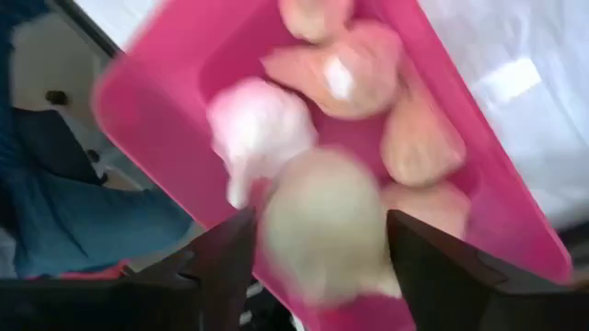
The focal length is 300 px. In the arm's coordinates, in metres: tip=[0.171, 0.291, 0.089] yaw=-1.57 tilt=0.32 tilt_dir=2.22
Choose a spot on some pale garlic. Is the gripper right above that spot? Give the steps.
Pale garlic: pixel (328, 225)
Going straight down, the gripper lands at: (325, 218)
Offset right in the image: about 0.002 m
Offset up in the image: about 0.003 m
Image right, in the arm's axes = (cos(yaw), sin(yaw)) = (cos(-1.57), sin(-1.57)) = (0.001, -1.000)
Image up, in the arm's axes = (-sin(yaw), cos(yaw)) = (1.000, 0.001)
Move = offset right * image right + offset up * image up = 0.002 * (0.001, -1.000) + 0.003 * (1.000, 0.001) = (0.003, -0.002) m
New position = tip + move = (0.171, 0.291) + (0.003, -0.002) = (0.174, 0.289) m
Distance to move = sqrt(0.003^2 + (-0.002)^2) = 0.004 m
Lined up (within 0.02 m)? 0.004 < 0.02, so yes
